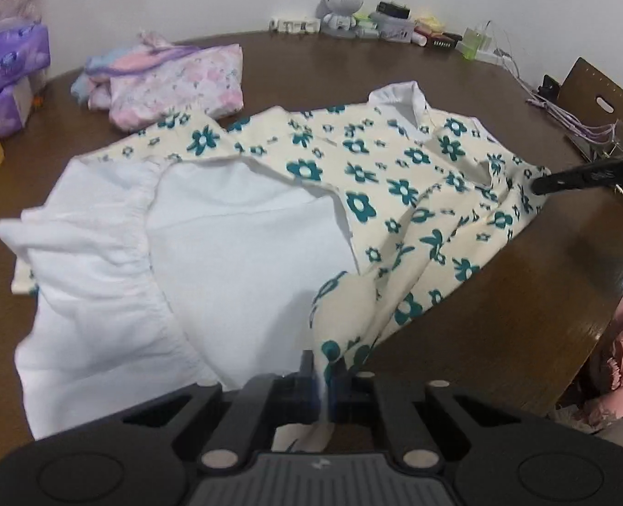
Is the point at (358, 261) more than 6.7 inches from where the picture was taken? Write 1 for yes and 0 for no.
1

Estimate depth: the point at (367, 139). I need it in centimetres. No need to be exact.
Maybe 36 centimetres.

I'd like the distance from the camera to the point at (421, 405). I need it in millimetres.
Roughly 84 millimetres.

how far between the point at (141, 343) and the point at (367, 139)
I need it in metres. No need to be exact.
That's roughly 0.30 metres.

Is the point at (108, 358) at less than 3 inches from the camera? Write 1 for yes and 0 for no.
0

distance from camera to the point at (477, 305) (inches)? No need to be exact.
Around 10 inches.

